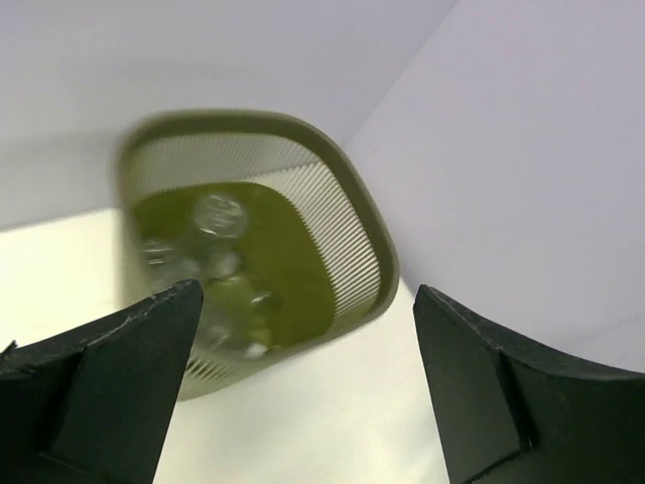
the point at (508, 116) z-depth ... 61 cm
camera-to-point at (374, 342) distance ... 73 cm
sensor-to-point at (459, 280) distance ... 78 cm
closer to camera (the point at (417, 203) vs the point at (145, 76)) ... The point at (145, 76)
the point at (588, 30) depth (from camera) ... 51 cm
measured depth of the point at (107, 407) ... 9 cm
